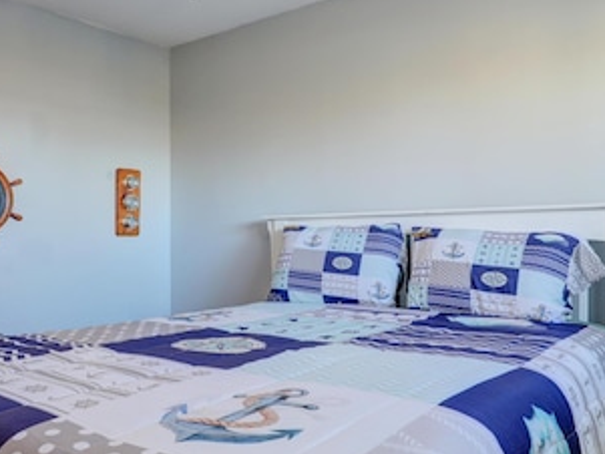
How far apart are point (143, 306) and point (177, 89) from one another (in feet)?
4.44

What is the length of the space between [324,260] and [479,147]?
0.81m

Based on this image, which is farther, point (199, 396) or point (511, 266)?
point (511, 266)

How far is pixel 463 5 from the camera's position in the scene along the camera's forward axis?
2.73 meters

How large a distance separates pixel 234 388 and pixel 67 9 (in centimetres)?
263

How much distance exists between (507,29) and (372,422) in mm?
2111

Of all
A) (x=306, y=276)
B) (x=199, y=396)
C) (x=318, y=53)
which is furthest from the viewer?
(x=318, y=53)

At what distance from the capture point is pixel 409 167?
2.86 meters

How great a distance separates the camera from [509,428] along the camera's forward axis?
109 centimetres

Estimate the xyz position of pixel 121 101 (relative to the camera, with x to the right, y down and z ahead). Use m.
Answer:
(-1.06, -0.72, 3.50)

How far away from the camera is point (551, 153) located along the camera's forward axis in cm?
250

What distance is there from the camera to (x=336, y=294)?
8.21ft

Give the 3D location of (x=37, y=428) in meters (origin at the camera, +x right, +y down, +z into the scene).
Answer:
(-0.43, 0.33, 0.93)

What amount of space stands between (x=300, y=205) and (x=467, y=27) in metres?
1.13

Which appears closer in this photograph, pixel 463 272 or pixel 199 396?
pixel 199 396

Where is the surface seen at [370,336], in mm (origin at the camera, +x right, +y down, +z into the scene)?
(198, 329, 1805)

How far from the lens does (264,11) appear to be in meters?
3.26

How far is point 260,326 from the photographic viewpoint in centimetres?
199

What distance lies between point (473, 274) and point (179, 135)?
217cm

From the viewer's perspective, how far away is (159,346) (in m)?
1.61

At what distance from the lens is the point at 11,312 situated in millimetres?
2895

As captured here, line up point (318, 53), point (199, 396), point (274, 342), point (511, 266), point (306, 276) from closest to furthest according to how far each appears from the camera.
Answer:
point (199, 396), point (274, 342), point (511, 266), point (306, 276), point (318, 53)
